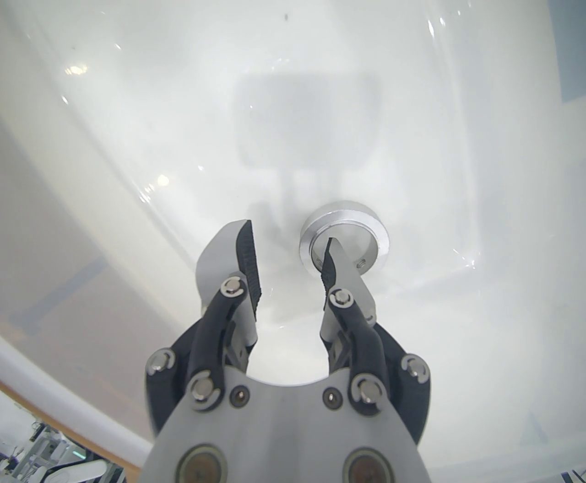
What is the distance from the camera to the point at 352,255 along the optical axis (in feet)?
0.424

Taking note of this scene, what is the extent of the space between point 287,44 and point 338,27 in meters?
0.022

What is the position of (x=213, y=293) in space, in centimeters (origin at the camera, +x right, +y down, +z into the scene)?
(-3.0, 2.0, 8.9)

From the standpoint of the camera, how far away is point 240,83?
0.329 feet

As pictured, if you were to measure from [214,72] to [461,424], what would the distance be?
0.396m

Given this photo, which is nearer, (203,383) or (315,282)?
(203,383)

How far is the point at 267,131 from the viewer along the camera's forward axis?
0.358 feet

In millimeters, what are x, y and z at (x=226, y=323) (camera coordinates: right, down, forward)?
(-21, 28, 76)

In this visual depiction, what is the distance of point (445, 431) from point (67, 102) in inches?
17.89

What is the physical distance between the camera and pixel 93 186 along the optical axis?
0.133 metres

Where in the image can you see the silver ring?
(350,214)

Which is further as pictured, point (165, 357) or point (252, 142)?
point (252, 142)

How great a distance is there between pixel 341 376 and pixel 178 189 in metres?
0.126

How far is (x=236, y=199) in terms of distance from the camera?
0.128 metres

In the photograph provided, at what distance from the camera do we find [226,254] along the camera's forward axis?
96mm

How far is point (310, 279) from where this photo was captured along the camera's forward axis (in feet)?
0.495

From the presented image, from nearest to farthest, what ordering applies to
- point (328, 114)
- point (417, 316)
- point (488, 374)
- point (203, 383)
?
point (203, 383) → point (328, 114) → point (417, 316) → point (488, 374)

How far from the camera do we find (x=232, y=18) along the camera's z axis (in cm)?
8.8
